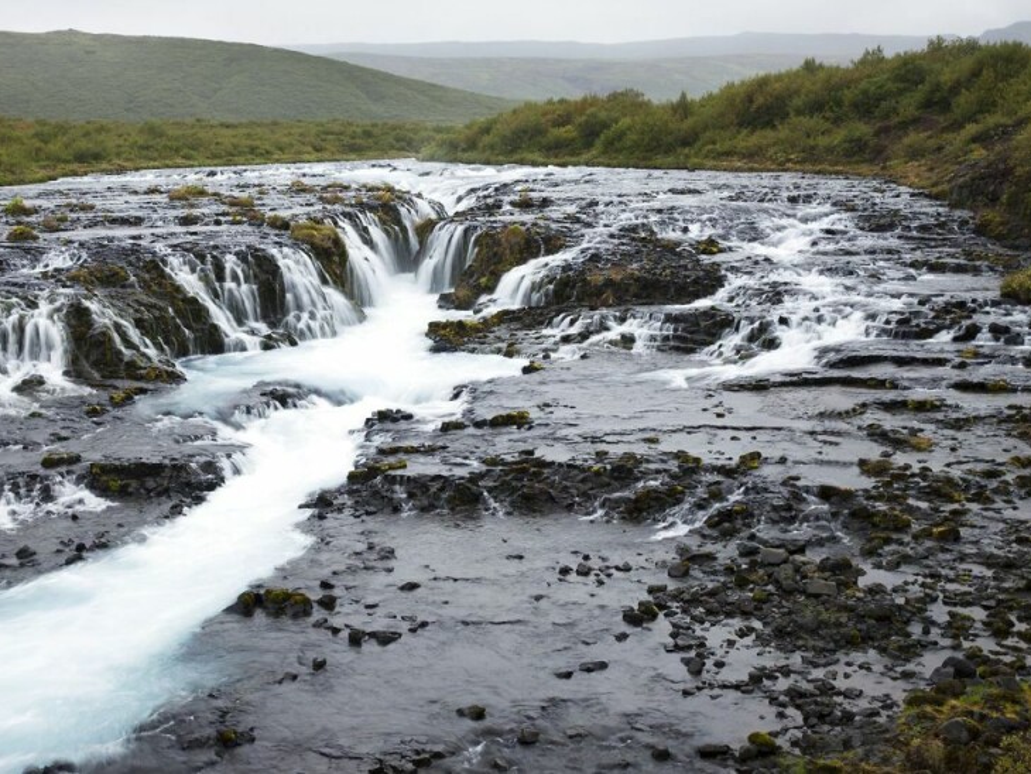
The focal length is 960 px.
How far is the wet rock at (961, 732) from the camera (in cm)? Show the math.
Endpoints: (937, 731), (980, 731)
Real size ≈ 38.7 cm
Size in the image = 980 - 937 = 43 px
Distance = focal length × real size / size in the image = 960 × 38.7 / 43 = 864.0 cm
